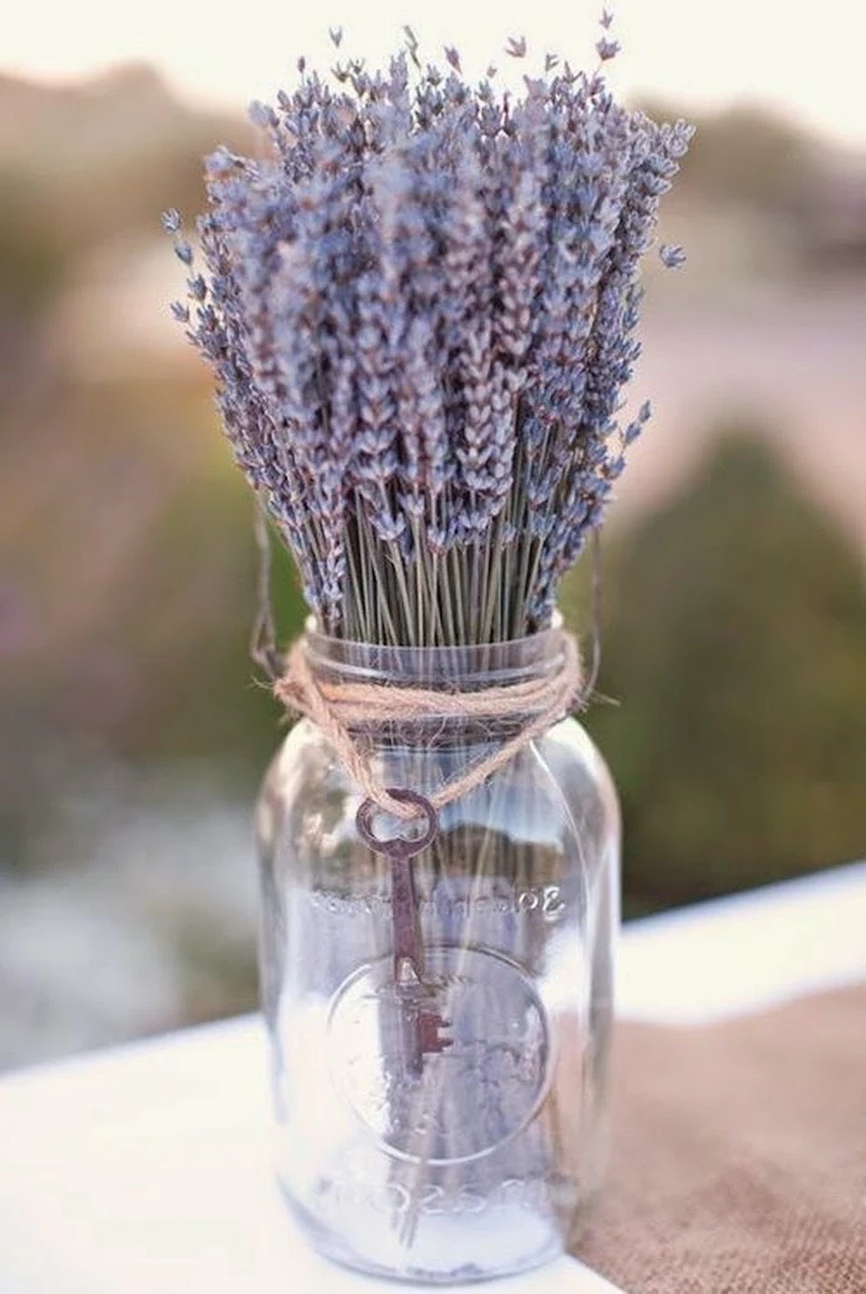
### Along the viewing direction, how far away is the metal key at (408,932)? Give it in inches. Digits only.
25.5

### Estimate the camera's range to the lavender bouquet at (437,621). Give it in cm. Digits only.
63.8

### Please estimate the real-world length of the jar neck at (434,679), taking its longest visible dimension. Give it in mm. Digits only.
65

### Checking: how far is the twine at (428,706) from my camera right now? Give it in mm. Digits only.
636

